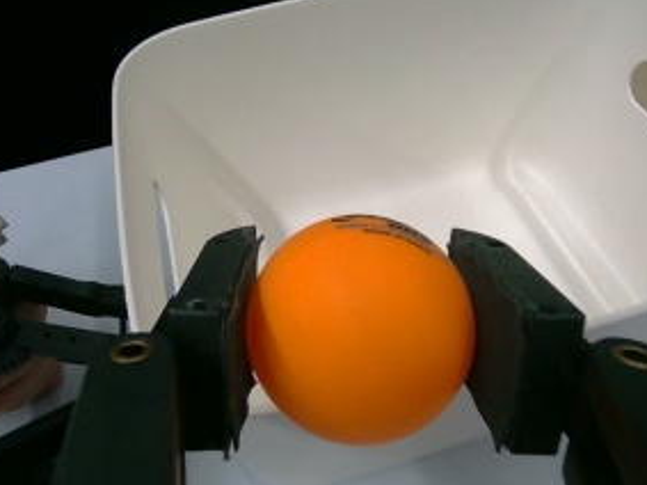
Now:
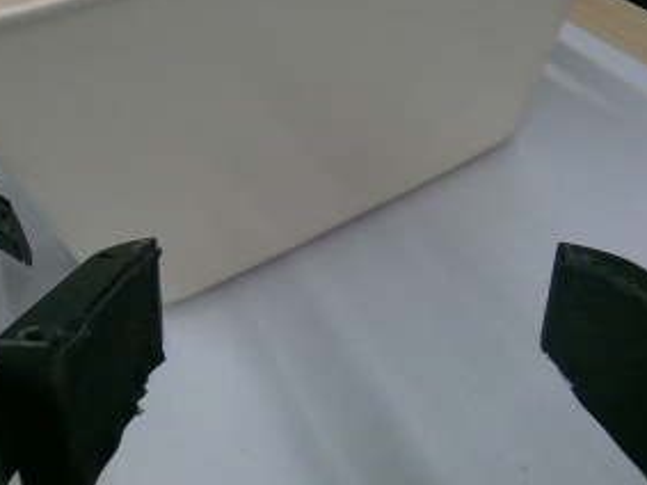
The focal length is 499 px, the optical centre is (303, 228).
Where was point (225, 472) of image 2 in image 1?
out of view
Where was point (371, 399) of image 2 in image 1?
out of view
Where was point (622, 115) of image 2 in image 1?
out of view
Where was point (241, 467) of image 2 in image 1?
out of view
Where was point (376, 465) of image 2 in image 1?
out of view
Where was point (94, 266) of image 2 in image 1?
on the gripper
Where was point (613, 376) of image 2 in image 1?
on the gripper
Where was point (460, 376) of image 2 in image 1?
out of view
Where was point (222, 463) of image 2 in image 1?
out of view
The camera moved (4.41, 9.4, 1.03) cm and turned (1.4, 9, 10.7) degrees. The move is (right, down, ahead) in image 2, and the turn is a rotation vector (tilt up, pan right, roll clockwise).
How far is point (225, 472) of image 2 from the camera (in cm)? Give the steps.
Match in image 1: out of view, so can't triangulate
Depth by eye ≈ 18.8 cm
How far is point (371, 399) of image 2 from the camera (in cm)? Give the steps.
Match in image 1: out of view, so can't triangulate
Depth by eye ≈ 20.1 cm
